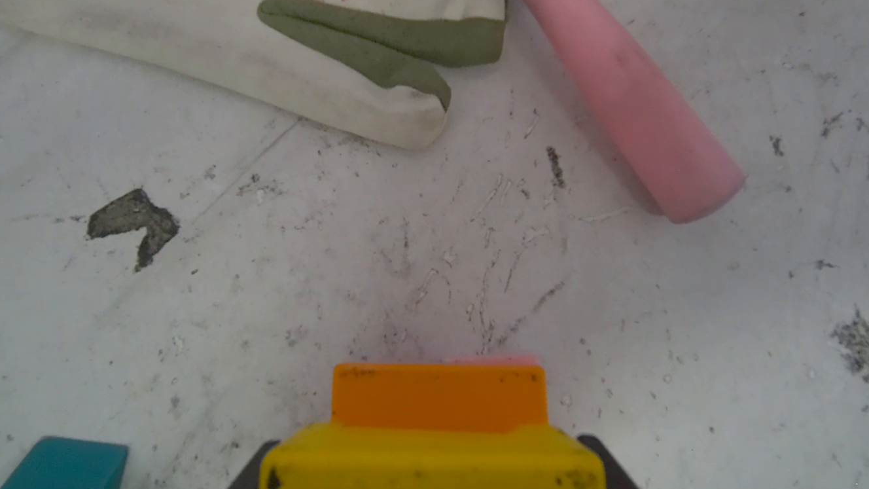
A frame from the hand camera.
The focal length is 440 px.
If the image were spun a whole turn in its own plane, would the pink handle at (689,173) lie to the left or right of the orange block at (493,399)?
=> right
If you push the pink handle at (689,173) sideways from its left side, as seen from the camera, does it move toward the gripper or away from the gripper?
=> away from the gripper
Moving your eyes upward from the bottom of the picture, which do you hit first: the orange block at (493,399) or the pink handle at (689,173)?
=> the orange block
